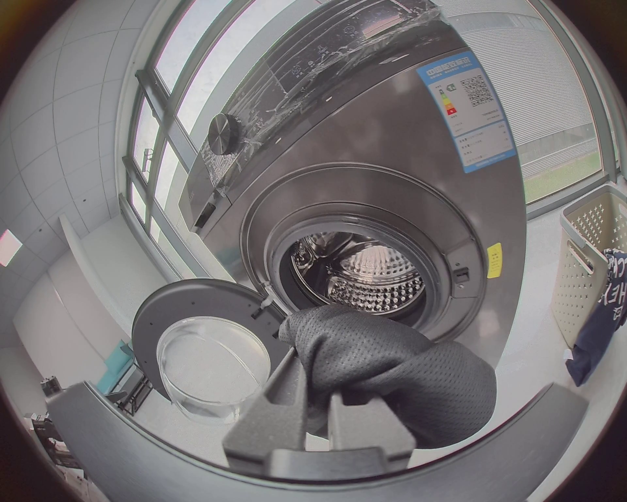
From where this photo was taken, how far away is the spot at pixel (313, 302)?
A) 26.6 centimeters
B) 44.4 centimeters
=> B
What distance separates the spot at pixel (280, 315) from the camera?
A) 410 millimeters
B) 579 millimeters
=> A
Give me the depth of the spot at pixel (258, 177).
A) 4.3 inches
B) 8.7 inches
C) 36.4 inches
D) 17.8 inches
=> B
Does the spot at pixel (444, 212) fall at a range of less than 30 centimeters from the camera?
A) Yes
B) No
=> A
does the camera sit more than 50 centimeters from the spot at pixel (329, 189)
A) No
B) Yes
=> A
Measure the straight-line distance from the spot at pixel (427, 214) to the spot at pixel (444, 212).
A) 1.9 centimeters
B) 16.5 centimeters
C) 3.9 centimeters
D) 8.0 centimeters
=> A
